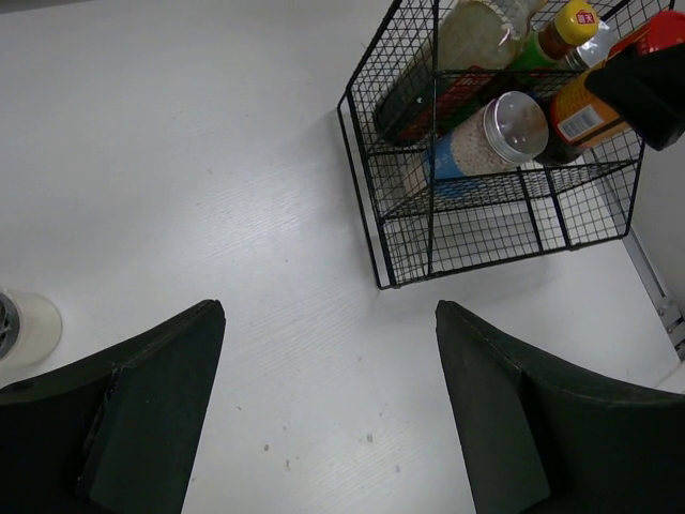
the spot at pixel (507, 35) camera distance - 12.7 inches
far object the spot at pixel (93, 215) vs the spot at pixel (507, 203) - The spot at pixel (507, 203)
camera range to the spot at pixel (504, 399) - 3.4 inches
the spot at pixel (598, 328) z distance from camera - 22.3 inches
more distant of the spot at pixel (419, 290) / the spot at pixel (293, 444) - The spot at pixel (419, 290)
